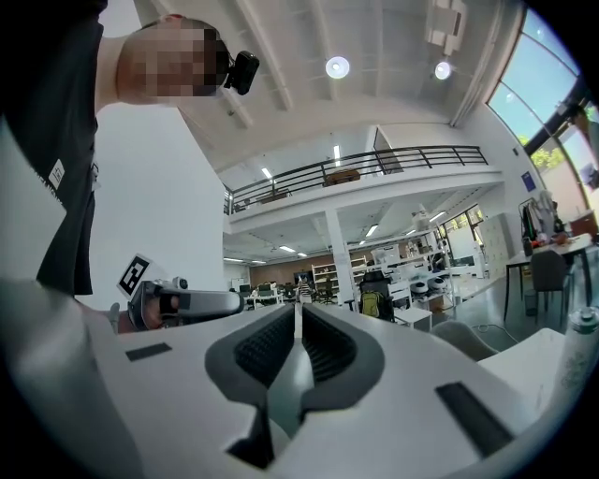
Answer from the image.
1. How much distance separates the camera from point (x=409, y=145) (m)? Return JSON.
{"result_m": 2.62}
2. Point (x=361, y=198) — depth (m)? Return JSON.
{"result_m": 2.42}
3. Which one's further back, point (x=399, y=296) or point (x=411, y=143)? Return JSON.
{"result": "point (x=411, y=143)"}
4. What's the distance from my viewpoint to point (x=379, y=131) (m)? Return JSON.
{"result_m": 3.02}
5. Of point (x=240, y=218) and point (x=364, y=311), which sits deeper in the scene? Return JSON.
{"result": "point (x=240, y=218)"}
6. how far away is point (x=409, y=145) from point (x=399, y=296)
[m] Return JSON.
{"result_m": 3.52}
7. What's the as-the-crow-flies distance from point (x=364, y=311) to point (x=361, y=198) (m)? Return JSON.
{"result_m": 1.88}
